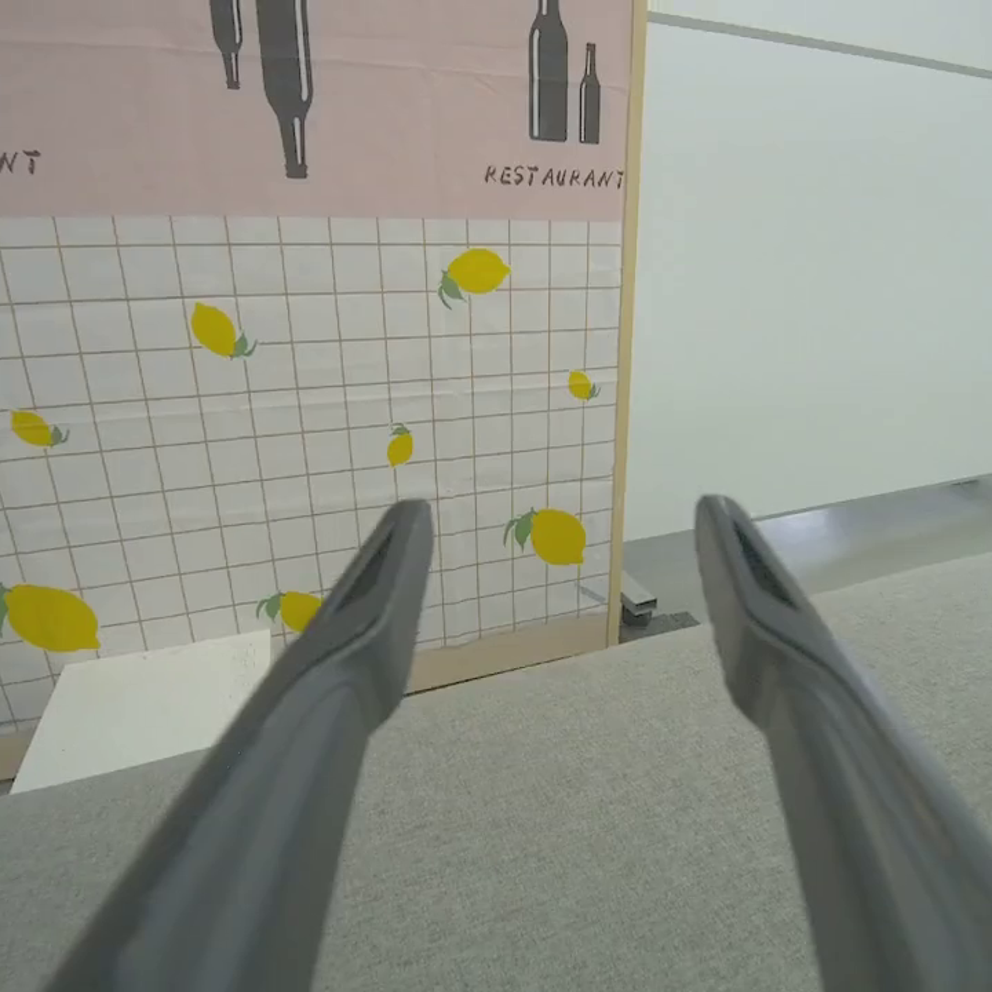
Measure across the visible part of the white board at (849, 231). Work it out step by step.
Physical span ≈ 79.3 cm
Edges: (803, 507), (878, 60)
Span in the image = sqrt((878 - 803)^2 + (507 - 60)^2) = 453 px
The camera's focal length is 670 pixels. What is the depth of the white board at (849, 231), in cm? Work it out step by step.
Depth = focal length * physical span / span in the image = 670 * 79.3 / 453 = 117.3 cm
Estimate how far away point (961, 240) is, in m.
1.27
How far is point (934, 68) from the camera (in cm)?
112.5
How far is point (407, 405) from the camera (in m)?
0.79
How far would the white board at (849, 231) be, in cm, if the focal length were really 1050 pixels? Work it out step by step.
Depth = focal length * physical span / span in the image = 1050 * 79.3 / 453 = 183.8 cm
